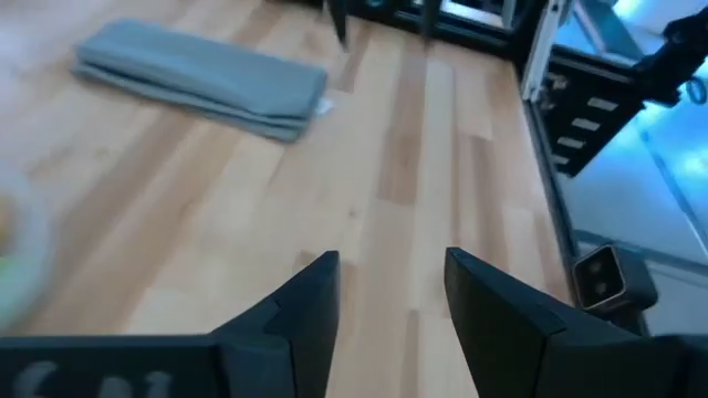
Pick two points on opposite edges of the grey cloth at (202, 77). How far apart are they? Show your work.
True size ≈ 23.2 cm
Edge pixels: (79, 45), (315, 108)
Apparent size = √((315 - 79)² + (108 - 45)²) = 244 px
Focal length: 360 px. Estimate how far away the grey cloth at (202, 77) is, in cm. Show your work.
Distance = focal length · true size / apparent size = 360 · 23.2 / 244 = 34.2 cm
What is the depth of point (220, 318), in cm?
23.3
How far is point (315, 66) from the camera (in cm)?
41.8
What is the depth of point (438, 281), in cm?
28.4
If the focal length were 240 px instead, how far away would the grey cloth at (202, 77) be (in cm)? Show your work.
Distance = focal length · true size / apparent size = 240 · 23.2 / 244 = 22.8 cm
